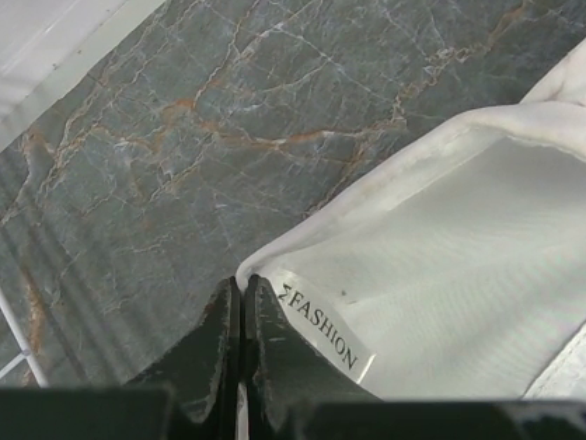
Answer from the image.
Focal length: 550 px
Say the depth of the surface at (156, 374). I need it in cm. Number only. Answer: 8.3
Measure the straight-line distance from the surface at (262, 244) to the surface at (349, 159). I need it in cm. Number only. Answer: 4.3
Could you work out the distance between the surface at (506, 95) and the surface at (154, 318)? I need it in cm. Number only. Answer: 14.5
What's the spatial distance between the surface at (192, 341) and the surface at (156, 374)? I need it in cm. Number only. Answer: 1.6
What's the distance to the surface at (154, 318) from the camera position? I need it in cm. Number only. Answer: 20.7
